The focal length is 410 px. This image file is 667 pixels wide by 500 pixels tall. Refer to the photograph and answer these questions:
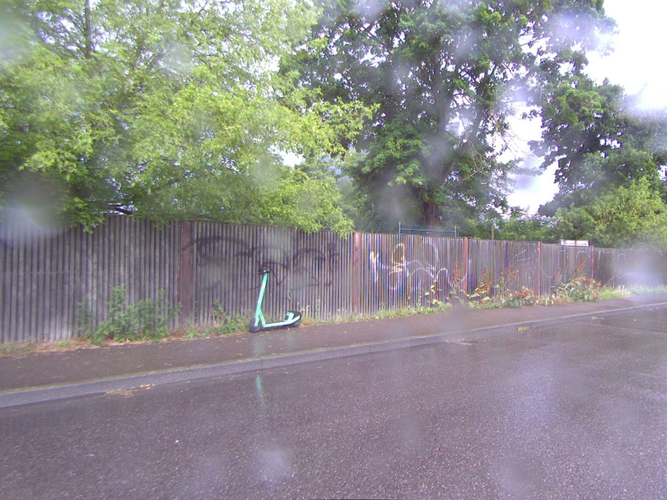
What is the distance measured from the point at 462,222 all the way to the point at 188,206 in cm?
3678

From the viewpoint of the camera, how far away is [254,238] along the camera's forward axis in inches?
345

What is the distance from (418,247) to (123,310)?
286 inches

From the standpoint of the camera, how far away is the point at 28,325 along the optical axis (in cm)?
671

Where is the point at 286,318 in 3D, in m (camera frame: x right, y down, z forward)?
(-0.93, 1.32, 8.29)

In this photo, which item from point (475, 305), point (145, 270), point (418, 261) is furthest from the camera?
point (475, 305)

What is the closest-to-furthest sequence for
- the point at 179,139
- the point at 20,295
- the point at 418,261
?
the point at 179,139 → the point at 20,295 → the point at 418,261

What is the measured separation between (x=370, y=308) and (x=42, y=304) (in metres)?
6.56

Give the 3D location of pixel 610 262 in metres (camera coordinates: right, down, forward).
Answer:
(12.22, 0.55, 17.43)

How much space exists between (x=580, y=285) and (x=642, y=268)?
8369 mm

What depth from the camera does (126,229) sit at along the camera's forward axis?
7488 mm

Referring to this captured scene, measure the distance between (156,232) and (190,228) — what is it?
0.61 m

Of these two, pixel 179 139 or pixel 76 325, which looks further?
pixel 76 325

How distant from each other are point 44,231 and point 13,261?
23.4 inches

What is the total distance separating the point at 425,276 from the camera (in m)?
11.4

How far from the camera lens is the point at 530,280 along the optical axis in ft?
46.7

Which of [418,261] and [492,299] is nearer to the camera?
[418,261]

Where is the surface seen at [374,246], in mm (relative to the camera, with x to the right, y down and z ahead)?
(1068, -83, 10421)

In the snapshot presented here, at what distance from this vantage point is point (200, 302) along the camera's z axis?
26.6 ft

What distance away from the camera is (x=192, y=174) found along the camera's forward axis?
24.4 feet

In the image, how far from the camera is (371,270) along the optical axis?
10365 mm

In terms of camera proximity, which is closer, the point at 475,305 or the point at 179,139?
the point at 179,139

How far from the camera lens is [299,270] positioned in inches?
371
